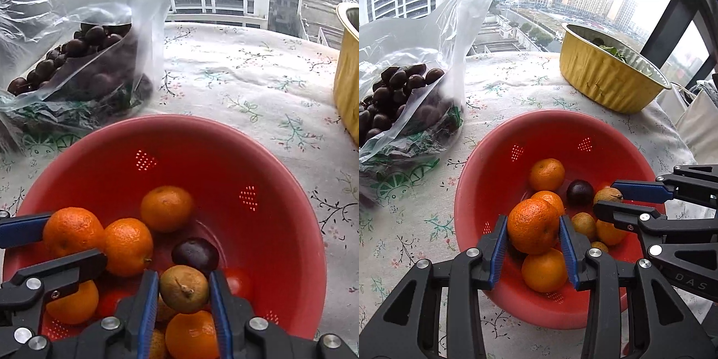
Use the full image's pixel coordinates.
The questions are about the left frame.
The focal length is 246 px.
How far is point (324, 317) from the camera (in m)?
0.145
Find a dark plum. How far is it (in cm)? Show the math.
Location: (195, 253)
Edge pixels: (175, 245), (218, 263)
Apparent span = sqrt((218 - 175)^2 + (263 - 245)^2) = 47 px
Physical span ≈ 3.0 cm
Distance = focal length * physical span / apparent span = 246 * 3.0 / 47 = 15.7 cm
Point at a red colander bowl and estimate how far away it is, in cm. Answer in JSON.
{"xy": [283, 218], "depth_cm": 13.1}
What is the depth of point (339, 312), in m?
0.144
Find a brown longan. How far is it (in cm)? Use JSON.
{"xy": [183, 288], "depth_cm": 11.4}
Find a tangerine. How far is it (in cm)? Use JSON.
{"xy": [73, 232], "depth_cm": 13.1}
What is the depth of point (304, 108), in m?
0.211
